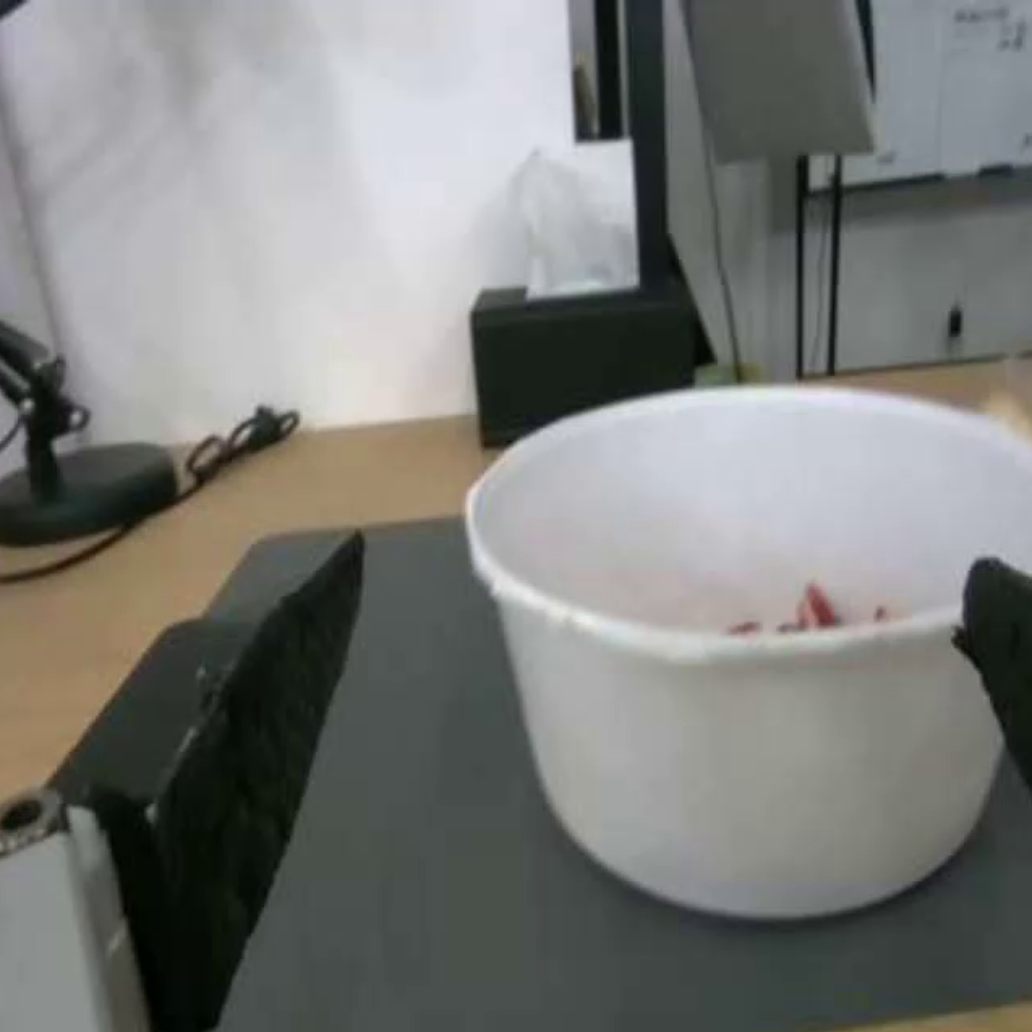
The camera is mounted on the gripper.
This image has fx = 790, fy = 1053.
- the white tissue wad at (577, 191) width estimate: 0.102 m
- the white tissue wad at (577, 191) distance to camera: 0.702 m
